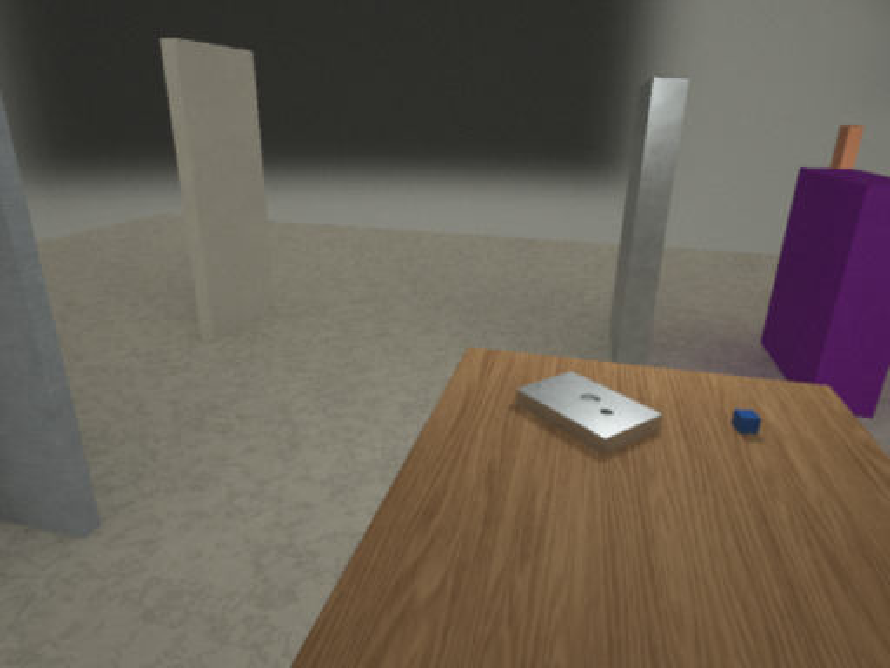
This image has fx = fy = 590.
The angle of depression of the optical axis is 21 degrees.
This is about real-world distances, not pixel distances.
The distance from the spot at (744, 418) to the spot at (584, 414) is 7.8 inches.
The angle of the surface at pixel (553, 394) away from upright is 90 degrees.
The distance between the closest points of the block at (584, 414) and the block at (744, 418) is 3.8 inches.
